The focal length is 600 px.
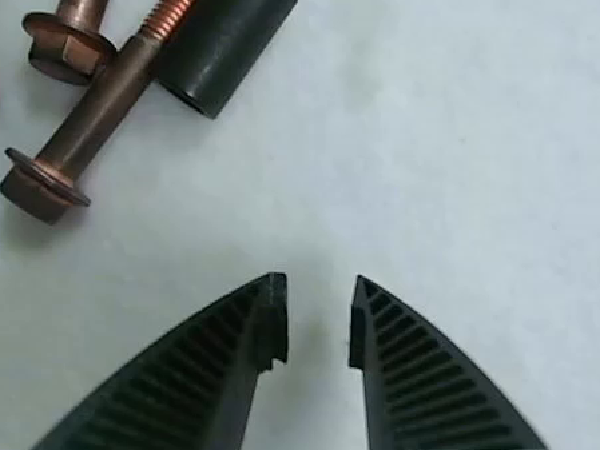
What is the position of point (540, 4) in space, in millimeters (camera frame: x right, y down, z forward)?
(57, -52, 141)

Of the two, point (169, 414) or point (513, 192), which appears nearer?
point (169, 414)

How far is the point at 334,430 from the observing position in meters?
0.135

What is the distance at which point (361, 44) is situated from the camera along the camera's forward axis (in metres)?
0.143

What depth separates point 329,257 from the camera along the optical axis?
13.9 centimetres

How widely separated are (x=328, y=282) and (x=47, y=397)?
0.069 meters

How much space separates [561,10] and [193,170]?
0.313 ft

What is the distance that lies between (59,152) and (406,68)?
8.2cm

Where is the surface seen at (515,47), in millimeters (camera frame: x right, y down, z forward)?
(51, -42, 140)

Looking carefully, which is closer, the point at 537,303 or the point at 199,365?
the point at 199,365

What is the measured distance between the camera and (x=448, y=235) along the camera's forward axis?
0.137 m

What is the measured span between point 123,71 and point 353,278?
2.79 inches

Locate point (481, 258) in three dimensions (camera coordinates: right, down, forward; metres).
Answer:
(0.041, 0.008, 0.136)

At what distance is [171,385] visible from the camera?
9.8 cm

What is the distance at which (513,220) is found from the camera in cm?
13.7

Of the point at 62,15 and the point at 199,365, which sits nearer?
the point at 199,365

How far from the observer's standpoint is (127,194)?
0.472ft

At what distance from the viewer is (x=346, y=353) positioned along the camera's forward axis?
134 mm

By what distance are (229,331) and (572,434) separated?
7.9 cm

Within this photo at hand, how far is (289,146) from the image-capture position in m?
0.142
